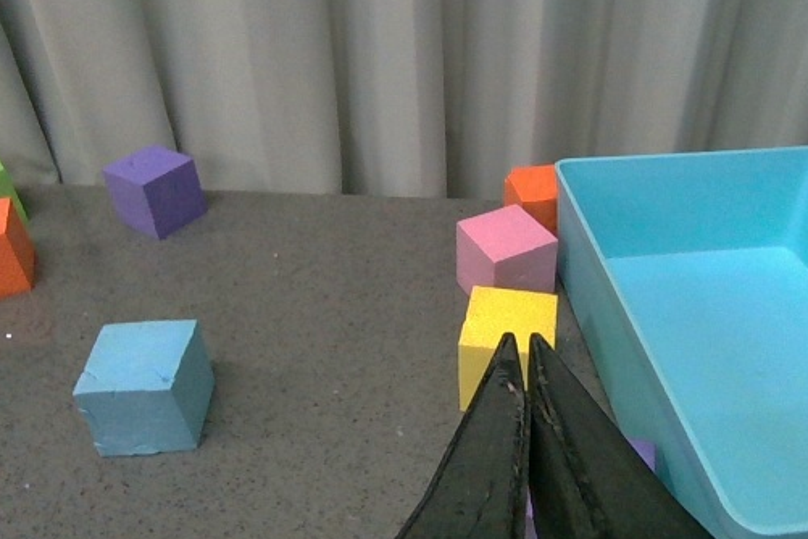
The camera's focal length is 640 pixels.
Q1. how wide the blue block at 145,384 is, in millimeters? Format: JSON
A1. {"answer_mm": 87}

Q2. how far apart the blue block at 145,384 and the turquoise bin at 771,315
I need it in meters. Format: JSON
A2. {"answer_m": 0.455}

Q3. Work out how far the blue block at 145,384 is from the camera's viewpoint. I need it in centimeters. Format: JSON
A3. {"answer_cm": 37.4}

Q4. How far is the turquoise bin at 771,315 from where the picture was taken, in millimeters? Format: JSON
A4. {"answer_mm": 509}

